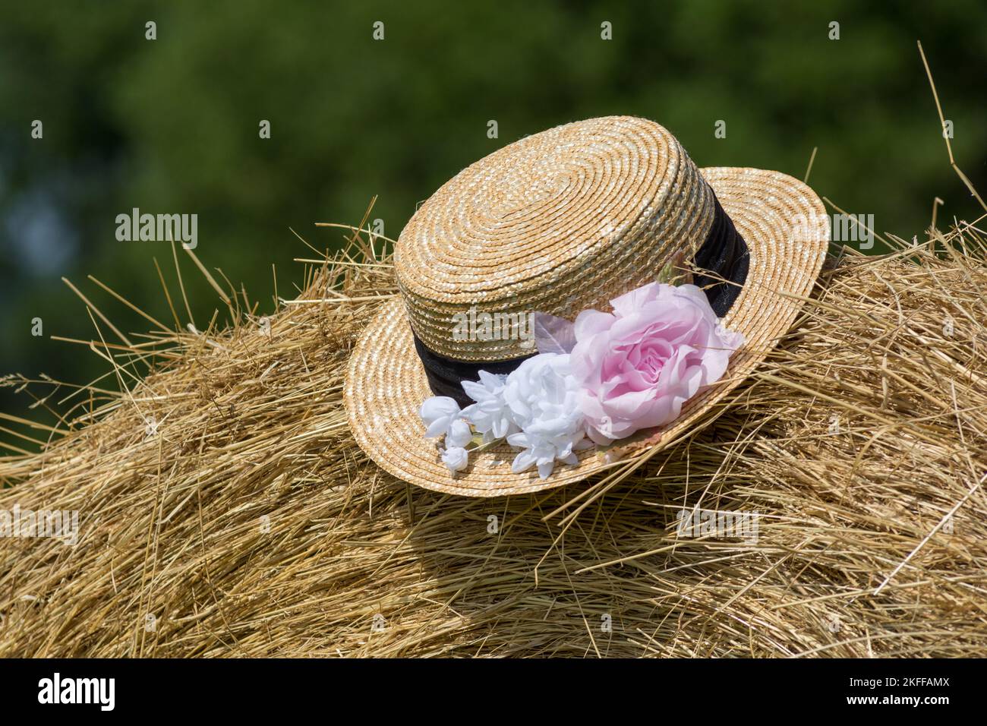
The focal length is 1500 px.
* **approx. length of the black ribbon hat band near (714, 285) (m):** 0.200
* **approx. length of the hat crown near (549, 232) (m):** 0.185
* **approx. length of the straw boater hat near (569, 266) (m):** 0.291
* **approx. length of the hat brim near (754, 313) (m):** 0.304
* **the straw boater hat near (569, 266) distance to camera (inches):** 32.8
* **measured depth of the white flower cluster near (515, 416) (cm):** 83.5
